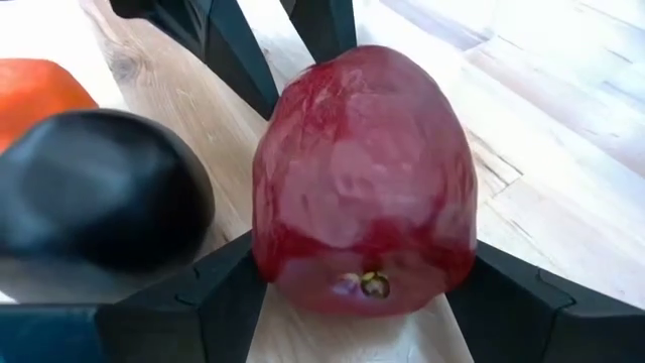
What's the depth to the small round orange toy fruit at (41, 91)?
11.7cm
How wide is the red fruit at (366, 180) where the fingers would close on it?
5.4cm
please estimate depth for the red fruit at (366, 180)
6.9cm
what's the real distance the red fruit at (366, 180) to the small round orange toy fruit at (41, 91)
12.5cm
